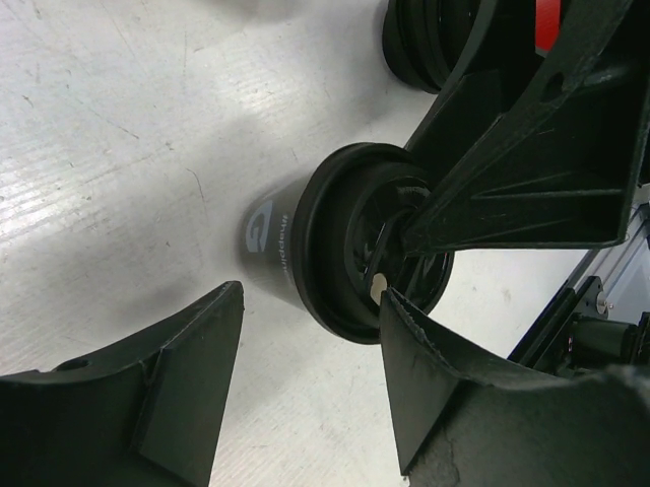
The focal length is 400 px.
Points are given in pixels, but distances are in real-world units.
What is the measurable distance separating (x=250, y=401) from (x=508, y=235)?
0.178 meters

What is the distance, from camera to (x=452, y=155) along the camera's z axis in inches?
7.70

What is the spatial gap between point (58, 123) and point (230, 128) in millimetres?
87

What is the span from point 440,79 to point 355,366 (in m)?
0.218

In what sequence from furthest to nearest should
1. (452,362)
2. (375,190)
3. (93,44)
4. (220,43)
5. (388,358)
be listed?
(220,43), (93,44), (375,190), (388,358), (452,362)

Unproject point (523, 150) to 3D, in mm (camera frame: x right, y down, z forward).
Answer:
(71, -35, 140)

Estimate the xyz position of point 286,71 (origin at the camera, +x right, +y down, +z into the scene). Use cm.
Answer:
(-2.3, -11.5, 25.9)

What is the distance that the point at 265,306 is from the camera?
0.251m

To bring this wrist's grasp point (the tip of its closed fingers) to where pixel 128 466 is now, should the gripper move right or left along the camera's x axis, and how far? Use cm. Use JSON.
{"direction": "left", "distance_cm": 3.0}

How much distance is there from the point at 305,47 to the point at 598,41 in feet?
0.651

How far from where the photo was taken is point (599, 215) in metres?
0.147

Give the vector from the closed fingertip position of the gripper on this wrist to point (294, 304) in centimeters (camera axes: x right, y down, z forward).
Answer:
(-1.4, 2.0, 11.4)

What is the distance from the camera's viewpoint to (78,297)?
0.194m

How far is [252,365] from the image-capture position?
246 millimetres

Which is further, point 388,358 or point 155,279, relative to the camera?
point 155,279

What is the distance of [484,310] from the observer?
1.260ft

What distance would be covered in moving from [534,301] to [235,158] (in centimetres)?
36.6

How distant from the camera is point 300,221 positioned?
142 mm

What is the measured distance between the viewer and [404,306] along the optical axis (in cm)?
11.8

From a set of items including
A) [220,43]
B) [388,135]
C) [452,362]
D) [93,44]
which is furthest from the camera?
[388,135]

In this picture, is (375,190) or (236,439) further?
(236,439)

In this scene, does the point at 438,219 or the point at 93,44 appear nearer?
the point at 438,219

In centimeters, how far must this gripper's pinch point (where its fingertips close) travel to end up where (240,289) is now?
2.6

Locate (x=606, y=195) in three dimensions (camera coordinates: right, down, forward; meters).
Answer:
(0.101, -0.019, 0.141)

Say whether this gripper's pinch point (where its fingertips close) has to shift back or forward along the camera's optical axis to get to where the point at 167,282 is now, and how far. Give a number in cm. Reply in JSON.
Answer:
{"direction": "forward", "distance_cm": 6.8}

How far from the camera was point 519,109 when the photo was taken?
131 millimetres

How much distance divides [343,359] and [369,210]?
0.554 ft
